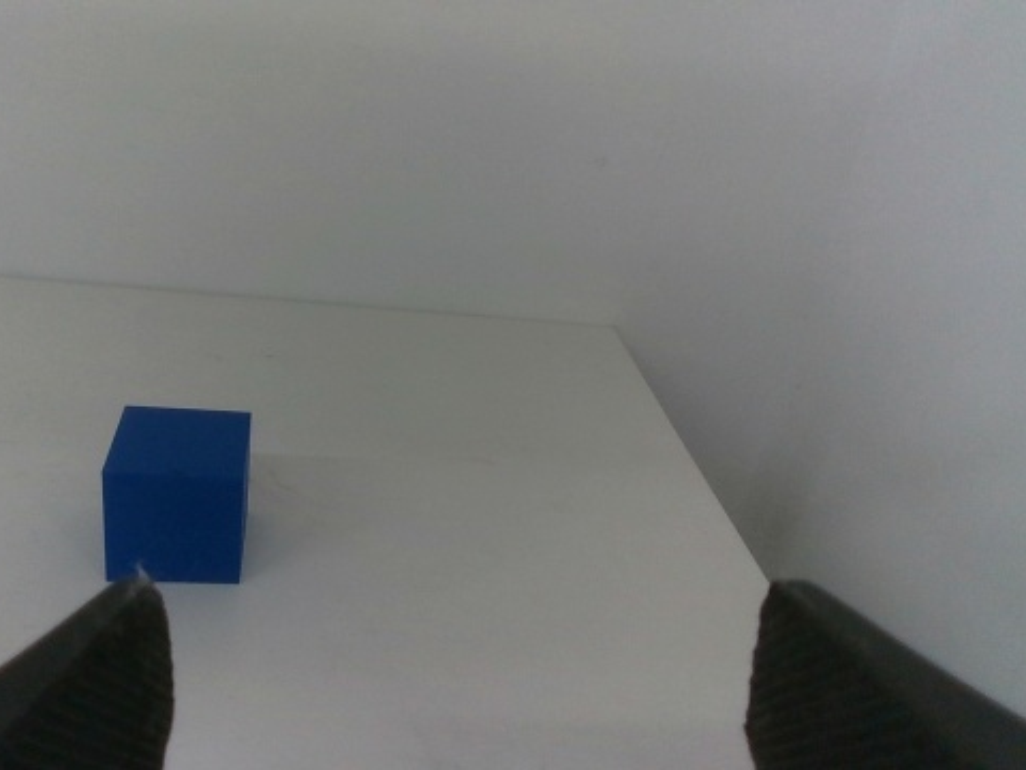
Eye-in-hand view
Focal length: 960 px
In this image, is the blue cube narrower than 70 mm? Format: JSON Answer: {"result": true}
What's the distance from my viewpoint to the blue cube (millimeters)? Format: JSON Answer: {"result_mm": 365}
